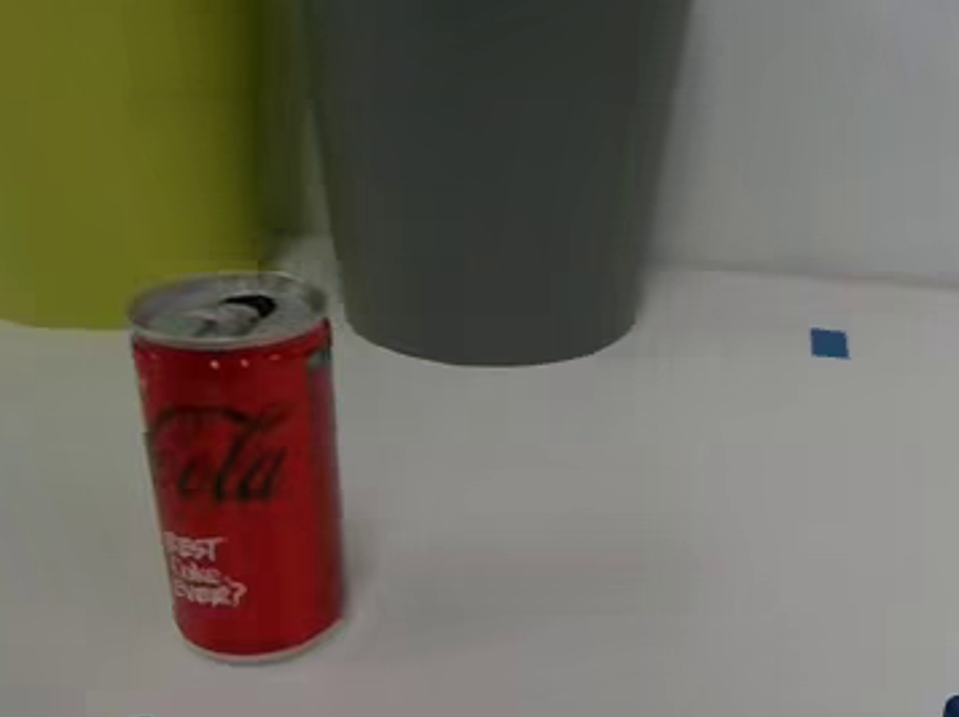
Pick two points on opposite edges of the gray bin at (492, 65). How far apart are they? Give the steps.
True size ~ 16.3 cm
Opposite edges: (311, 89), (669, 98)
Size in pixels = sqrt((669 - 311)**2 + (98 - 89)**2) = 358 px
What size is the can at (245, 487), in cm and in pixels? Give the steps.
True size ~ 11.0 cm
Opposite edges: (224, 276), (262, 655)
Size in pixels = sqrt((262 - 224)**2 + (655 - 276)**2) = 381 px
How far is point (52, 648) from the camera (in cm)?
31.4
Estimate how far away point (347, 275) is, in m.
0.529
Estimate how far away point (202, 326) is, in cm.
27.4
